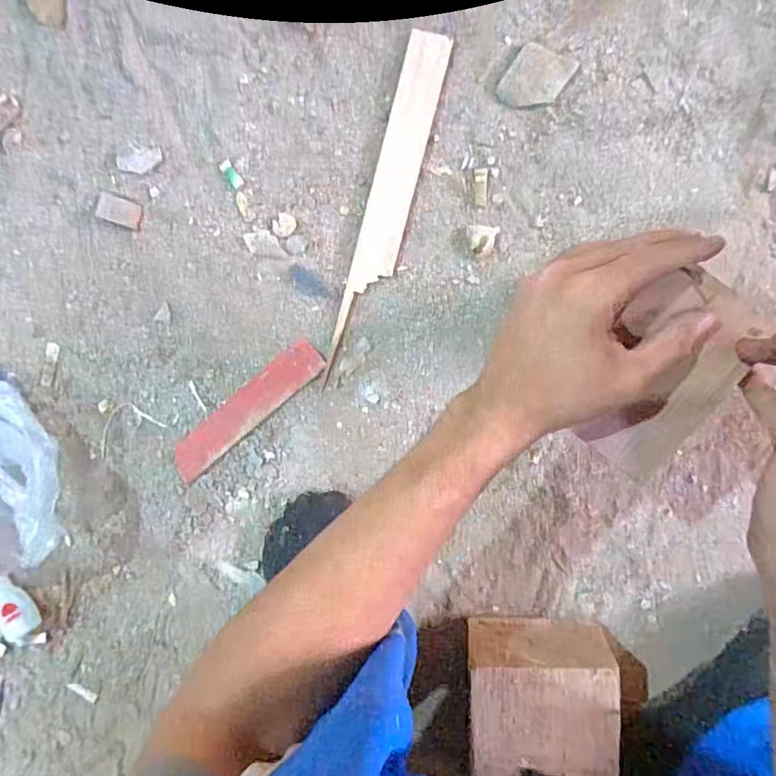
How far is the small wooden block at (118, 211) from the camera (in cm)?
50.8
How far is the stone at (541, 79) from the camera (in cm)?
46.4
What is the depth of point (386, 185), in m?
0.477
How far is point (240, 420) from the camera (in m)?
0.507
